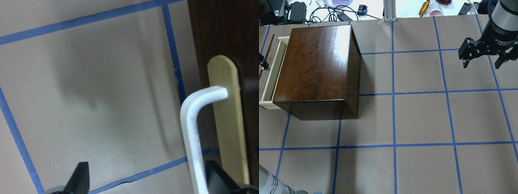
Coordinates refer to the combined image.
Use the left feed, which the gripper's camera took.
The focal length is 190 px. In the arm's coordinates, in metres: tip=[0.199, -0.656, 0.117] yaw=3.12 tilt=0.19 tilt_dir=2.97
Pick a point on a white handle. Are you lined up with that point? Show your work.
White handle: at (194, 133)
Where the gripper would land: (124, 125)
Offset right in the picture ≈ 0.047 m
Offset up in the picture ≈ 0.023 m (measured in the arm's xy plane; from this camera angle, the point appears below the landing spot)
Picture right, in the arm's axes = (cos(yaw), sin(yaw)) = (cos(3.12), sin(3.12)) = (-1.000, 0.022)
Picture up, in the arm's axes = (-sin(yaw), cos(yaw)) = (-0.022, -1.000)
Move = offset right × picture right + offset up × picture up = 0.047 × (-1.000, 0.022) + 0.023 × (-0.022, -1.000) = (-0.048, -0.022) m
Goal = tip + move = (0.199, -0.656) + (-0.048, -0.022) = (0.151, -0.678) m
Distance to move = √((-0.048)² + (-0.022)²) = 0.053 m
Lined up (within 0.02 m)? 0.053 ≥ 0.02, so no
